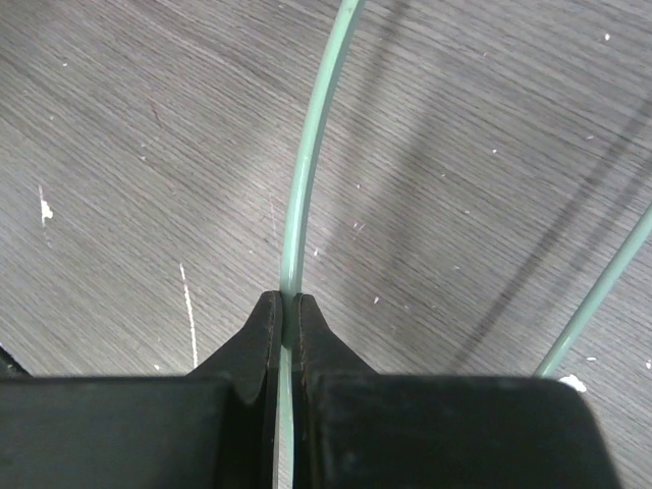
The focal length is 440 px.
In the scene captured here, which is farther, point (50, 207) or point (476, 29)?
point (50, 207)

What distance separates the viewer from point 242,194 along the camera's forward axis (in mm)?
210

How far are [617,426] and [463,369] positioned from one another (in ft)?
0.195

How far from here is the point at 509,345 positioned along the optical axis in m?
0.185

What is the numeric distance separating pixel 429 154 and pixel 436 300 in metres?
0.061

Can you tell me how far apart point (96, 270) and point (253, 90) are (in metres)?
0.134

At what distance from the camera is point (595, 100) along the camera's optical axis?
0.552 feet

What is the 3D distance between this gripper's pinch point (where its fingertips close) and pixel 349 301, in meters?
0.058

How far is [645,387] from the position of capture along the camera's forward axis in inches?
6.82

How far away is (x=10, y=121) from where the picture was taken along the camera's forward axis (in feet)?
0.808

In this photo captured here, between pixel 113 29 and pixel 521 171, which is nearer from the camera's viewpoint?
pixel 521 171

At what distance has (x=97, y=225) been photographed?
0.236m

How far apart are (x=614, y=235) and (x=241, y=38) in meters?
0.176

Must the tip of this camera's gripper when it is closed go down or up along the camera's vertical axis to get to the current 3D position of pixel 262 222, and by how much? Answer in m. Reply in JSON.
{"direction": "up", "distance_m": 0.030}

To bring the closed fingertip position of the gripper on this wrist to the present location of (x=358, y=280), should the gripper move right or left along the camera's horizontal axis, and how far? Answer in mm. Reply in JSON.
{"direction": "right", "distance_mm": 28}

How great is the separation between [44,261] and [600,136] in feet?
0.934

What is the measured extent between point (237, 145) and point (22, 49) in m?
0.148

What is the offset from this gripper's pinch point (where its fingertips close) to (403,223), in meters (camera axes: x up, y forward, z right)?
(0.029, 0.043, 0.047)

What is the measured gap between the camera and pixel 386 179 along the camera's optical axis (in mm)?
192

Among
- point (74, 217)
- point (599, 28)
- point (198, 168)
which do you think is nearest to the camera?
point (599, 28)

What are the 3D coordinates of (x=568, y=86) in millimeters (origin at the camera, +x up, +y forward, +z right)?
(59, 170, 90)

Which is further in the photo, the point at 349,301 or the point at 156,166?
the point at 156,166

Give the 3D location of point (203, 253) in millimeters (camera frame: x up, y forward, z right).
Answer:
(-4, 220, -62)

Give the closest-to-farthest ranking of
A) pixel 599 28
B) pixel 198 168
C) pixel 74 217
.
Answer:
pixel 599 28, pixel 198 168, pixel 74 217

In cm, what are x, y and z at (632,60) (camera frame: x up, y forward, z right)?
(6.5, 16.4, 10.9)

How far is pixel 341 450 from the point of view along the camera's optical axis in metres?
0.031

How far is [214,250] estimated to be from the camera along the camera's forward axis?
218 mm
